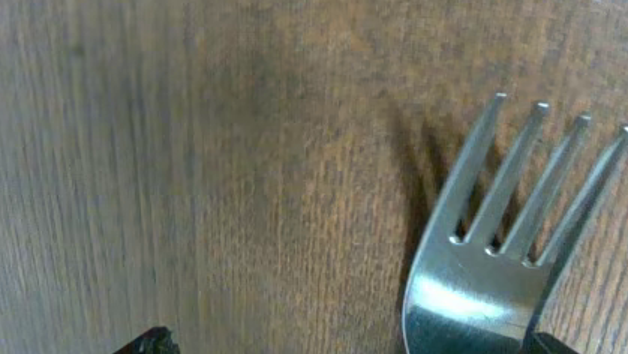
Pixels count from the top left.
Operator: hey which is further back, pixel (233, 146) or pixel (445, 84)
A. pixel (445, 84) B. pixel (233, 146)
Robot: B
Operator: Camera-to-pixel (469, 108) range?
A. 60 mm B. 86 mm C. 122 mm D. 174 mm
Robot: B
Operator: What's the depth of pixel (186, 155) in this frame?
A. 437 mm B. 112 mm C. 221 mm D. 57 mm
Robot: B
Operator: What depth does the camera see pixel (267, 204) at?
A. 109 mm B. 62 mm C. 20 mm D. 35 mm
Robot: A
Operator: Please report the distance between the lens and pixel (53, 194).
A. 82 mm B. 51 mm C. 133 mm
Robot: C
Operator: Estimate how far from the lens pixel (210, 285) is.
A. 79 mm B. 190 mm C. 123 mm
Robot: C
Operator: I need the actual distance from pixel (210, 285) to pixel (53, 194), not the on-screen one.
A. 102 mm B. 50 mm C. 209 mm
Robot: B
